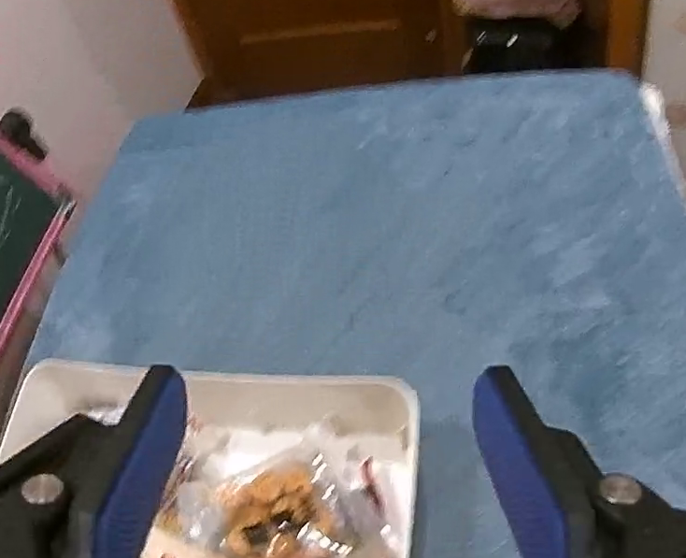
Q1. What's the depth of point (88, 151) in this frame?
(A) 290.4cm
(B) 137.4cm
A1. B

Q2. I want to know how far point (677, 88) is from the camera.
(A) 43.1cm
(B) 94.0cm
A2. B

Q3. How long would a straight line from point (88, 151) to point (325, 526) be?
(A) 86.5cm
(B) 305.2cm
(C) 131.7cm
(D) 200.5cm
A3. C

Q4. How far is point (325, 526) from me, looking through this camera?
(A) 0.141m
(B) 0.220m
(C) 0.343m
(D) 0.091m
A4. C

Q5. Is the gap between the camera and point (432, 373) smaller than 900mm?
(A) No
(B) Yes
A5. B

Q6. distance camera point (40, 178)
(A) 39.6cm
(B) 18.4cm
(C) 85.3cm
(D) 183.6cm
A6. C

